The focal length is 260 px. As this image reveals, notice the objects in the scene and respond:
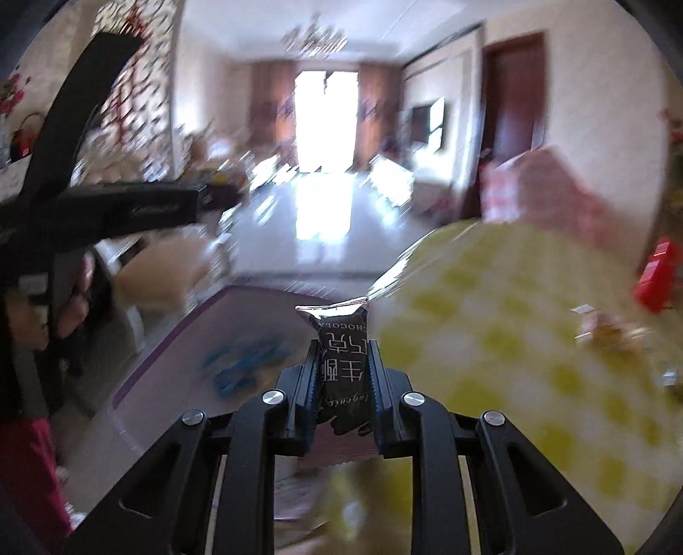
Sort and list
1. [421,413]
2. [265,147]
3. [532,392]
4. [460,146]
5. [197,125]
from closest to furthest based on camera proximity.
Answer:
1. [421,413]
2. [532,392]
3. [460,146]
4. [197,125]
5. [265,147]

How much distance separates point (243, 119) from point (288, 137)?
1040 millimetres

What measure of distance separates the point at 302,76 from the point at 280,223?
3572mm

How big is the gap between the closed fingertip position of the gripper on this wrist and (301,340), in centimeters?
31.0

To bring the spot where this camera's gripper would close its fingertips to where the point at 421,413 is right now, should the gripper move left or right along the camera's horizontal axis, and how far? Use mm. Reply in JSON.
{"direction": "right", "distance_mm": 22}

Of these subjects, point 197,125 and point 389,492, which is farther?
point 197,125

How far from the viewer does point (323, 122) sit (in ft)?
14.689

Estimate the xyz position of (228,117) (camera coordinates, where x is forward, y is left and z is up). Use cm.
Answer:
(389.1, 214.9, 311.6)

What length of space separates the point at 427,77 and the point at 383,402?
14.759 ft

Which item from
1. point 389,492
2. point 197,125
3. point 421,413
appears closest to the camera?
point 421,413

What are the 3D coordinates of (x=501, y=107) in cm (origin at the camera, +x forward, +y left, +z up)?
(172.1, -149.0, 165.5)

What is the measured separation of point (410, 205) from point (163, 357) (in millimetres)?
3179

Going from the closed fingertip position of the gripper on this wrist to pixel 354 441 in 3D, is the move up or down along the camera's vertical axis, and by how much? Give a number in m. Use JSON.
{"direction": "down", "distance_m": 0.027}

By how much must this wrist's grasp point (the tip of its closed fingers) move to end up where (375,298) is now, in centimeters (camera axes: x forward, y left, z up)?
(24.9, -4.7, 1.5)

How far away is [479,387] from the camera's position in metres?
0.245

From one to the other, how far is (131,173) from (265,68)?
14.643 feet

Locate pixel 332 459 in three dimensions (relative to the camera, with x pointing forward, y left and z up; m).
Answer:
(0.091, 0.004, -0.072)

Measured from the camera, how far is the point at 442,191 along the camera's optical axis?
296.0 cm

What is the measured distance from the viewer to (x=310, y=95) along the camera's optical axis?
416.2cm

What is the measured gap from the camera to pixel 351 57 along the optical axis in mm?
3591

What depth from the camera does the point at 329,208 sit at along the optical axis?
3219mm

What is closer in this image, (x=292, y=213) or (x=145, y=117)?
(x=145, y=117)

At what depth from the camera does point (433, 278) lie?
1.403 feet

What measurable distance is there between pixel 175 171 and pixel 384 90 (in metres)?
4.564

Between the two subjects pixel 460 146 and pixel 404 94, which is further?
pixel 404 94

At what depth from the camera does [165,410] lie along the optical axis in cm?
28.7

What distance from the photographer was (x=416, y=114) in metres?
3.482
